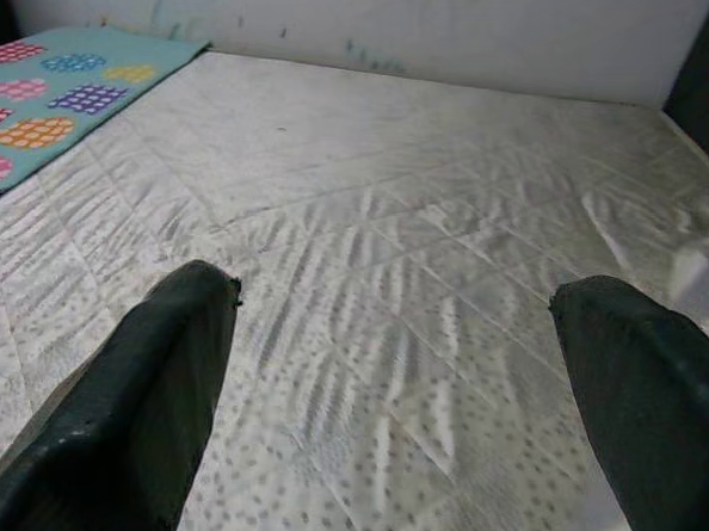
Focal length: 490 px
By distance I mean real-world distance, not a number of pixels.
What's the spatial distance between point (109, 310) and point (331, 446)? 31.3 cm
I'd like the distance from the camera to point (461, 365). 55.5 cm
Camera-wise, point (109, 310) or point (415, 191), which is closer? point (109, 310)
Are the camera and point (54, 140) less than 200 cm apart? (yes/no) yes
